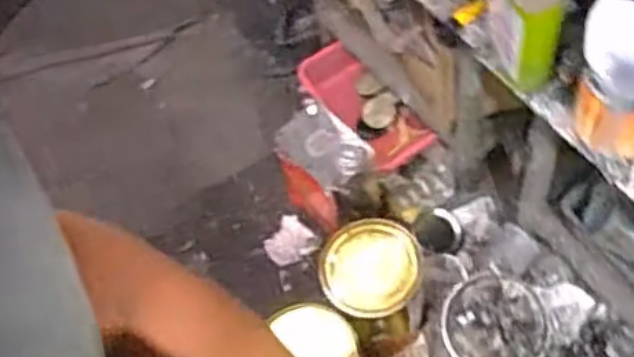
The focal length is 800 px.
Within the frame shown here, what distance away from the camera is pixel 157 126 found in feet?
5.965

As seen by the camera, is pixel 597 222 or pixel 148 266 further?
pixel 597 222

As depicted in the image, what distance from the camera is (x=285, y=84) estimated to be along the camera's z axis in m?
1.789

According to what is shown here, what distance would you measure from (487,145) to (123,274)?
1.208 meters

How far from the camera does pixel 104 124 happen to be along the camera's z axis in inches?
71.72

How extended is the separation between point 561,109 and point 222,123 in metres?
0.959

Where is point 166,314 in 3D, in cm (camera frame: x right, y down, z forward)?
(-7.6, 6.9, 43.6)

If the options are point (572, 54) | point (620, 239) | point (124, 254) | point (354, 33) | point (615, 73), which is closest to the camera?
point (124, 254)

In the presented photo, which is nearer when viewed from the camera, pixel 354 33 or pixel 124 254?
pixel 124 254

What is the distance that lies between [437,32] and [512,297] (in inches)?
17.35

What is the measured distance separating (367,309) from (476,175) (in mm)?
509

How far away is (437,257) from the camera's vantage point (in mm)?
1551

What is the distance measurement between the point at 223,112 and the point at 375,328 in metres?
0.684

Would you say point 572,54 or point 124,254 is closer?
point 124,254

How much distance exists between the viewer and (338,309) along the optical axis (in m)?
1.312

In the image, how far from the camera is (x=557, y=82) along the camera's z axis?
3.215ft

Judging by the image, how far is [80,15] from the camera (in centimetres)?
196.9

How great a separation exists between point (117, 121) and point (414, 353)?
834 millimetres

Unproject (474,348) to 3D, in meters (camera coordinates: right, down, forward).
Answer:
(0.240, 0.257, 1.211)

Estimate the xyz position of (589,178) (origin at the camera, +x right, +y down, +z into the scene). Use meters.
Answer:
(0.463, 0.002, 1.318)

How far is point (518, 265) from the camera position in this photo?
1468 mm

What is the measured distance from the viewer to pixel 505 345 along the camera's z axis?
121.9 cm

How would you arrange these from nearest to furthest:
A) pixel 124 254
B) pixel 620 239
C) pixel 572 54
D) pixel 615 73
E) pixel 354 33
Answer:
pixel 124 254 → pixel 615 73 → pixel 572 54 → pixel 620 239 → pixel 354 33
